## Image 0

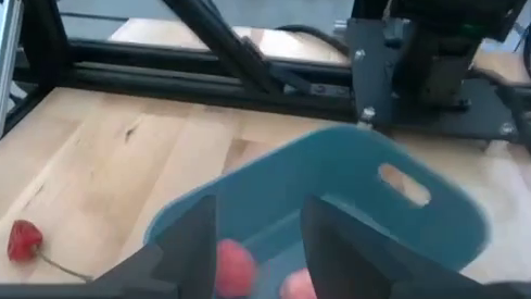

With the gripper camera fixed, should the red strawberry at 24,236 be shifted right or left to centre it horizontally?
right

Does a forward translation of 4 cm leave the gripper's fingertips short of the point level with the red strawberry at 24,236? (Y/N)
Y

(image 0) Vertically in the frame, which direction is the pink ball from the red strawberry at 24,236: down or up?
down

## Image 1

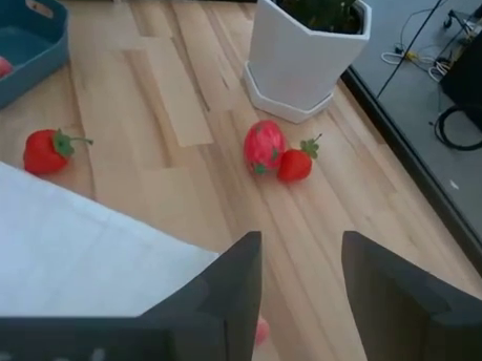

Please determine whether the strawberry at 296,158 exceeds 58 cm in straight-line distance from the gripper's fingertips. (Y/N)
N

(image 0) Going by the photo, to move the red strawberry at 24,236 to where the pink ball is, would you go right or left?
right

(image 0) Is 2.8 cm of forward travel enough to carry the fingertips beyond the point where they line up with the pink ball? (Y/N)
N

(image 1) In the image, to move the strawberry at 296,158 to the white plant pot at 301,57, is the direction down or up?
up

